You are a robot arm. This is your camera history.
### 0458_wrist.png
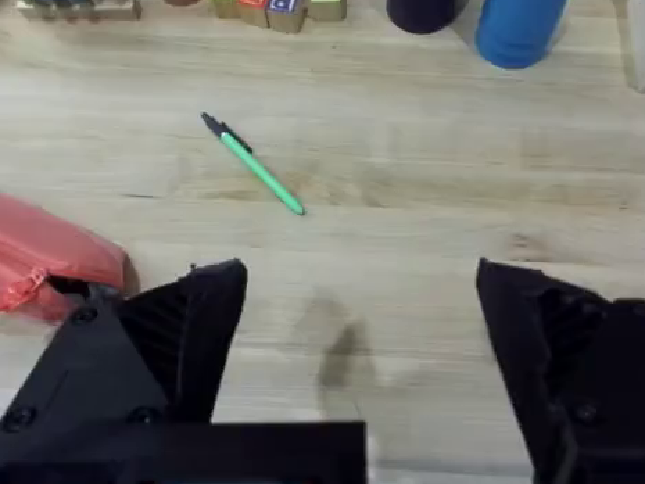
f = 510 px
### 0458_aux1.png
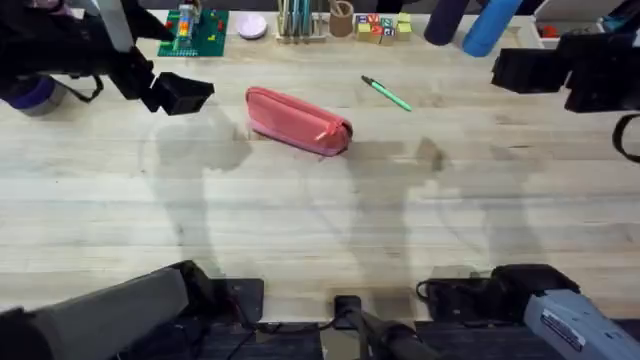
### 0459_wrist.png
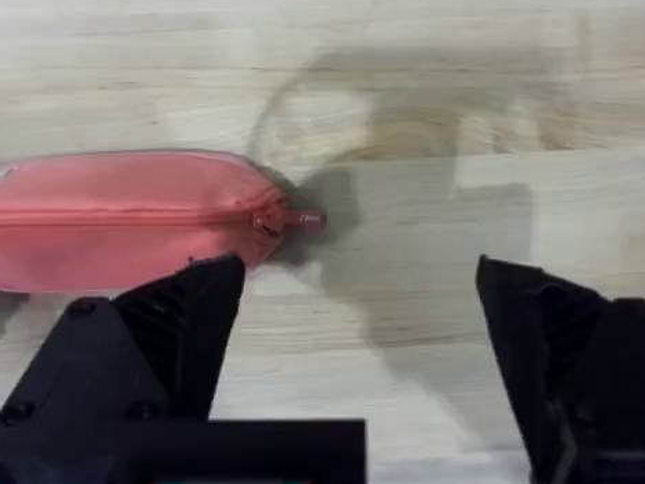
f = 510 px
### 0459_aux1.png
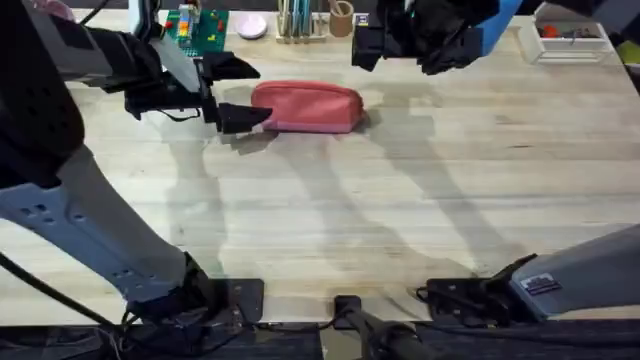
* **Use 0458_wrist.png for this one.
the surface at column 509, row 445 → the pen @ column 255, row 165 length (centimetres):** 33.2
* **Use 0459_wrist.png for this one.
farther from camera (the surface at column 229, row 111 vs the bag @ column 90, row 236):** surface at column 229, row 111
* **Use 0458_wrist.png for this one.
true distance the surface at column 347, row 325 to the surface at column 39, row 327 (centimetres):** 27.4
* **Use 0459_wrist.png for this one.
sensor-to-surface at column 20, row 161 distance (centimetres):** 35.7
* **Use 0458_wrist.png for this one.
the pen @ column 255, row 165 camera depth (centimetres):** 48.8
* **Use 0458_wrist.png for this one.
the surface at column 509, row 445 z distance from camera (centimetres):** 40.6
